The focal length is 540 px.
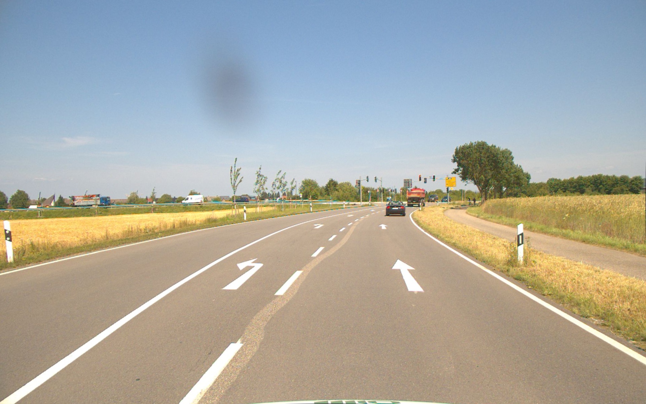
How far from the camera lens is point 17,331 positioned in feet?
20.2

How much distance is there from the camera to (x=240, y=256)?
14.1m

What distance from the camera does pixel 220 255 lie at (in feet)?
47.6

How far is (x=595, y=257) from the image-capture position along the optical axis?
1451cm

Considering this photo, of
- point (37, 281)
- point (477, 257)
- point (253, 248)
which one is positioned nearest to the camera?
point (37, 281)

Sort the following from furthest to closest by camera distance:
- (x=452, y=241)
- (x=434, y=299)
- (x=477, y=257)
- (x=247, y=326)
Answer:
(x=452, y=241), (x=477, y=257), (x=434, y=299), (x=247, y=326)

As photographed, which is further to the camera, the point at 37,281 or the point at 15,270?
the point at 15,270

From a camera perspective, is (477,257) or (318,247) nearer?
(477,257)

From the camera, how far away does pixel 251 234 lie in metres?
22.8

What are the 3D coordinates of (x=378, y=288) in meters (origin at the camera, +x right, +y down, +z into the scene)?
(0.85, 1.44, 9.16)

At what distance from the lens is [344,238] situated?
65.9 ft

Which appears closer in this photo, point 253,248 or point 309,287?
point 309,287

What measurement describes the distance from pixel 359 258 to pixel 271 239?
6640mm

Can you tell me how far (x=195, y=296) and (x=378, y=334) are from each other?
136 inches

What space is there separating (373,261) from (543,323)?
6569 millimetres

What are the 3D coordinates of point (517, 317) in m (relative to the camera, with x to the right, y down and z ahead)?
(2.43, 1.46, 6.97)

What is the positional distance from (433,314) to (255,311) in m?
2.37

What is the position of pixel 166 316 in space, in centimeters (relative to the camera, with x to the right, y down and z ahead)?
(-206, 142, 689)

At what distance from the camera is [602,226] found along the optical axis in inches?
881

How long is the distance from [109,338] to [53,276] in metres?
5.62

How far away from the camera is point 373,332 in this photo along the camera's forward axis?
6141 mm

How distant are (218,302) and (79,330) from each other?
202cm

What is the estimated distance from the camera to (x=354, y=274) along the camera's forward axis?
35.2ft
